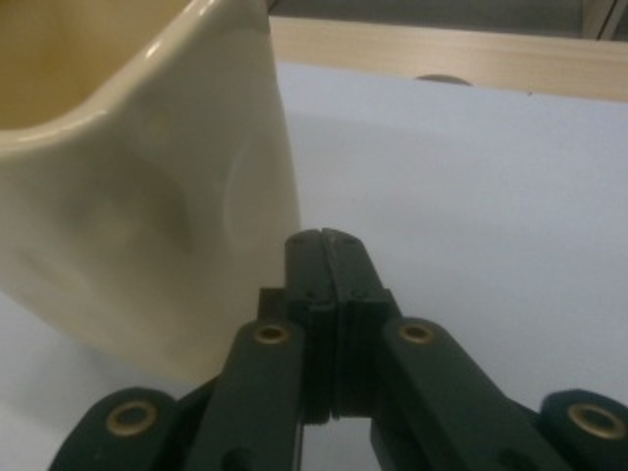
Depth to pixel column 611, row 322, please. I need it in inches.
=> 6.1 in
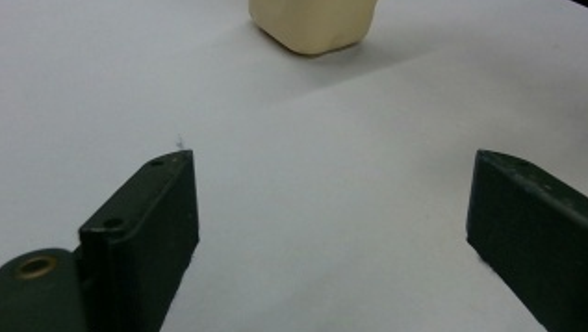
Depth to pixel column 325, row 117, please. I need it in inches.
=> 10.4 in
